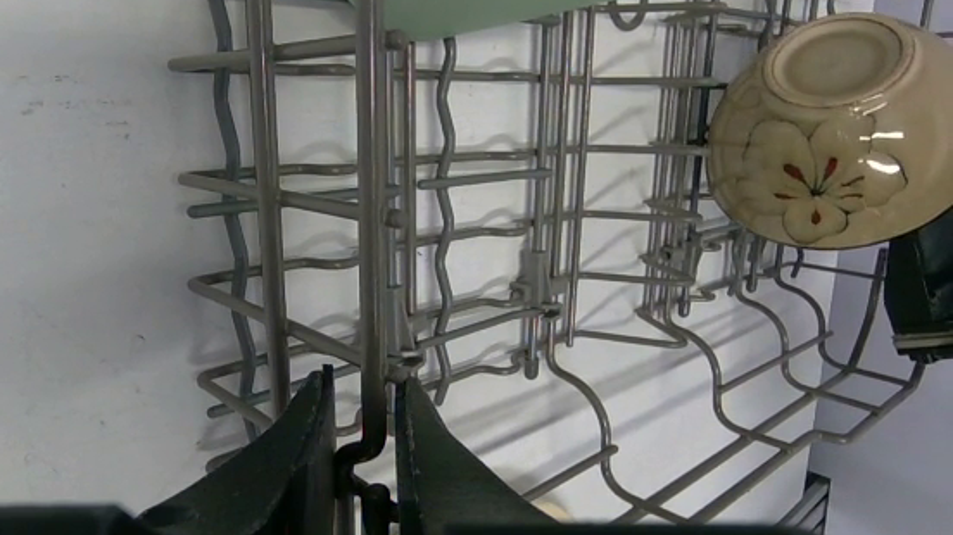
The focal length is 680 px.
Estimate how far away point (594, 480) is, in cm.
38.0
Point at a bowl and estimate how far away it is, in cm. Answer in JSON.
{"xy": [833, 133], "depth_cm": 28.1}
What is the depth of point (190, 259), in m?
0.20
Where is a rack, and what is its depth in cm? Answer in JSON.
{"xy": [698, 263], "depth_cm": 37.7}
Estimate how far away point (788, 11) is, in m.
0.39
